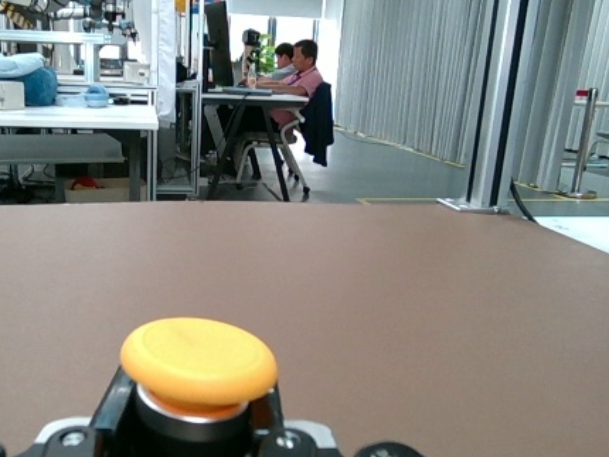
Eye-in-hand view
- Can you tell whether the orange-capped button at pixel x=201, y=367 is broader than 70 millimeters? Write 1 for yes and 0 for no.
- 0
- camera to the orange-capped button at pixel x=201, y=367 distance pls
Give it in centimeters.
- 12.7 centimeters
